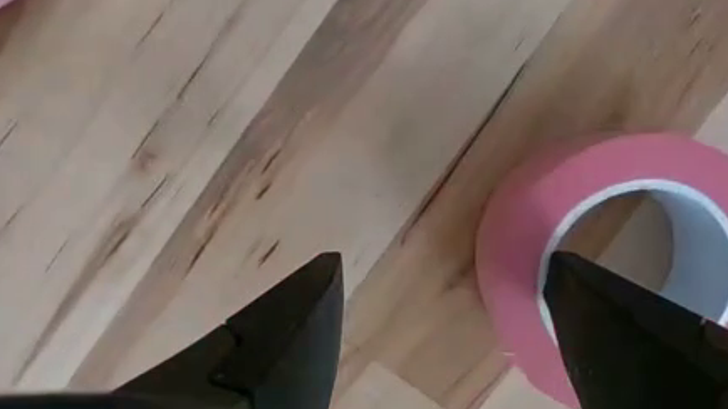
[request] In the end effector's frame, what's the up/down move from the current aim to the pink tape seen at (x=569, y=178)?
[reply] up by 1.9 centimetres
[request] The gripper needs to line up with the pink tape seen at (x=569, y=178); what side-to-side move does that take?
[reply] right by 2.3 centimetres
